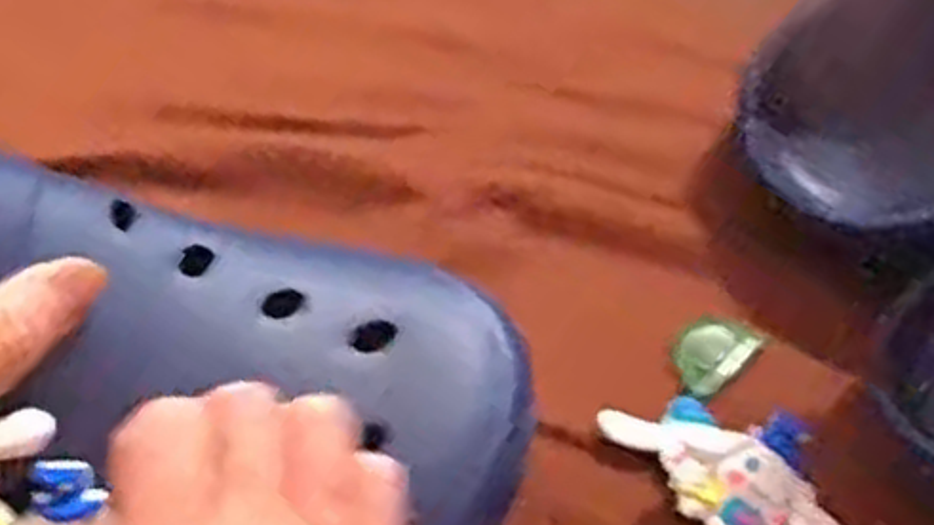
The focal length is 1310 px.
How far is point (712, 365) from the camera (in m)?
0.410
